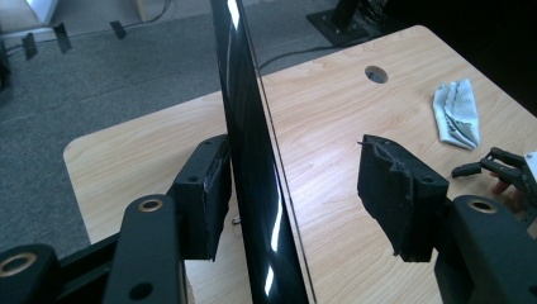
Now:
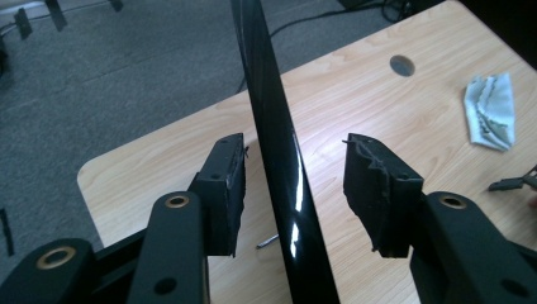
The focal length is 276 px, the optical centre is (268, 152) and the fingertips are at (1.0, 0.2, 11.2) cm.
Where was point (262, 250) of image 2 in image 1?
[237, 226]
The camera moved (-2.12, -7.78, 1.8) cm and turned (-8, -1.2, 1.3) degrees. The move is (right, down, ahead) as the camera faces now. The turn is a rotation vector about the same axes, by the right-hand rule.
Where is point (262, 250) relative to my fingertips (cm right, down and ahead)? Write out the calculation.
Same point in image 1: (237, 226)
Lens distortion: small
With the camera's turn undone = (237, 226) rotated by (8, 1.2, -1.3) degrees = (245, 186)
Disparity in y = 186 - 250 = -64 px
Pixels from centre = 186 - 152 = 34 px
Depth = (focal length · move down - pixels from centre · move ahead) / disparity = (276 · (-7.78) - 34 · 1.8) / (-64) = (-2147.28 - 61.2) / (-64) = -2208.48 / (-64) = 34.5 cm
Right of the camera = (x - centre x) · depth / focal length = (262 - 268) · 34.5 / 276 = -0.8 cm
Down from the camera = (y - centre y) · depth / focal length = (250 - 152) · 34.5 / 276 = 12.2 cm
From the fingertips = (right, down, depth) - fingertips = (-0.8, 12.2, 34.5) - (1.0, 0.2, 11.2) = (-1.8, 12.0, 23.3) cm
Between the fingers? no
